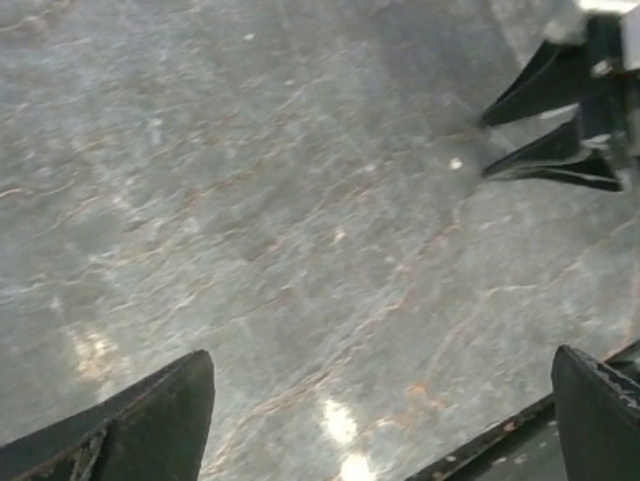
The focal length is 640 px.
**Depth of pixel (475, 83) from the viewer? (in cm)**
Close to 38.6 cm.

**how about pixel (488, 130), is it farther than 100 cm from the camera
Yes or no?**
No

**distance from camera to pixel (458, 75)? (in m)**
0.379 m from the camera.

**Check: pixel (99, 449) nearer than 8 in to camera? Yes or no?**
Yes

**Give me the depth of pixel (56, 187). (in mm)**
Its depth is about 236 mm.

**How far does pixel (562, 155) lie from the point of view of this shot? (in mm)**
Roughly 320 mm from the viewpoint.

